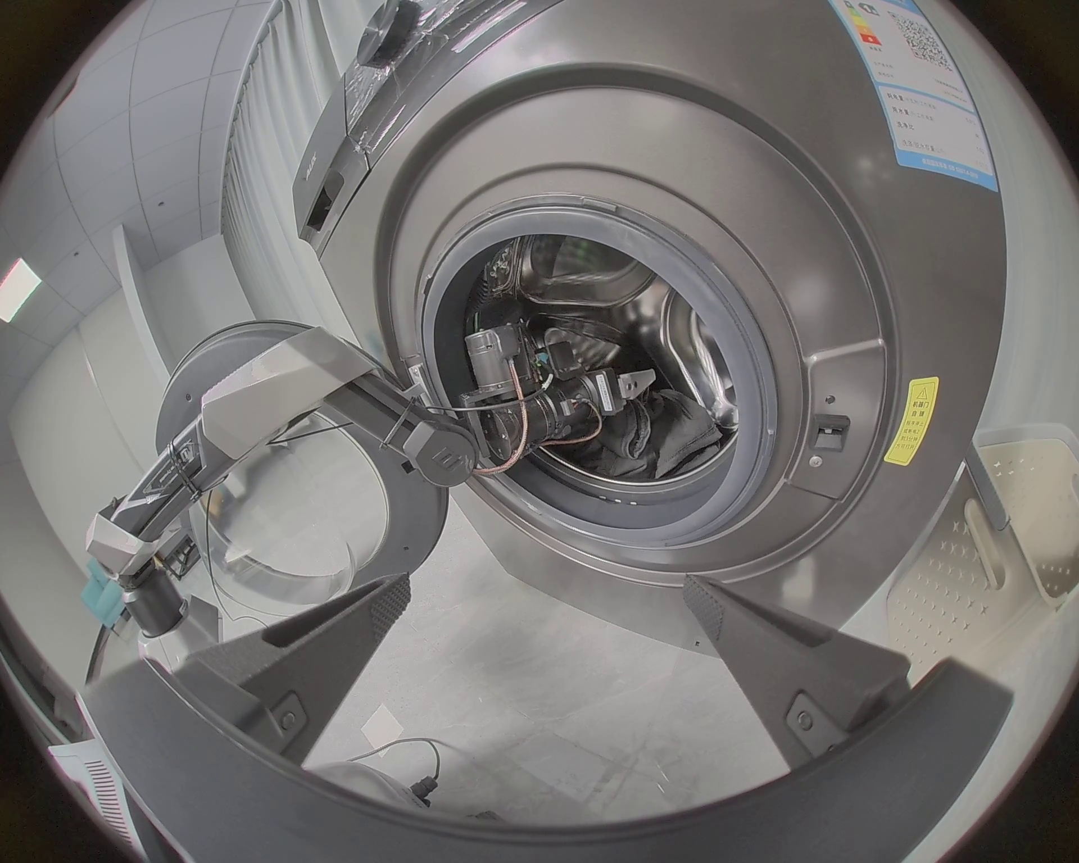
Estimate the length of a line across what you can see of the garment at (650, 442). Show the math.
Actual size ≈ 15.5 cm
Edges: (606, 476), (701, 405)
Size in pixels = sqrt((701 - 606)^2 + (476 - 405)^2) = 119 px
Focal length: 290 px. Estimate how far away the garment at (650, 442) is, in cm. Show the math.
Distance = focal length * actual size / size in pixels = 290 * 15.5 / 119 = 37.8 cm
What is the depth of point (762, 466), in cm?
15.6
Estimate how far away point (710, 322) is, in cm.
13.1
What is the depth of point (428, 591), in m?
0.682
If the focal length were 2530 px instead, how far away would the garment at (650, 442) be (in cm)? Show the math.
Distance = focal length * actual size / size in pixels = 2530 * 15.5 / 119 = 329.5 cm
